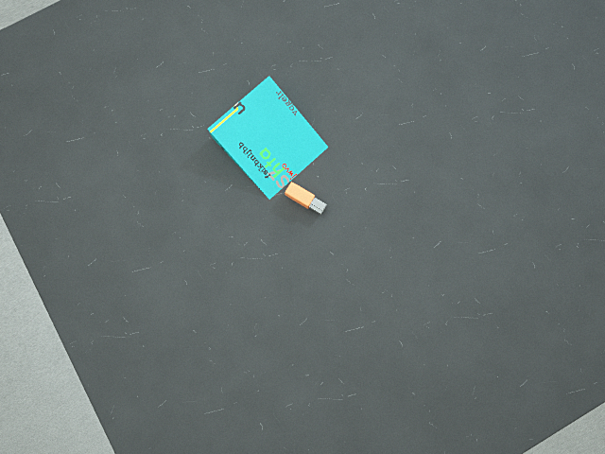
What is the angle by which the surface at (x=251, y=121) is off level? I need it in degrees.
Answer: 17
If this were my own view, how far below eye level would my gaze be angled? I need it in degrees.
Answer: 81
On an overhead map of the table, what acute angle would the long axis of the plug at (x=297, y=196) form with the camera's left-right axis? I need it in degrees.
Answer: 31
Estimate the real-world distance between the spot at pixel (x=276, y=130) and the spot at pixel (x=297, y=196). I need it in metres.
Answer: 0.075
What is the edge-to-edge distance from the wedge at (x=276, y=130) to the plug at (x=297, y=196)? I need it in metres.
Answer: 0.005
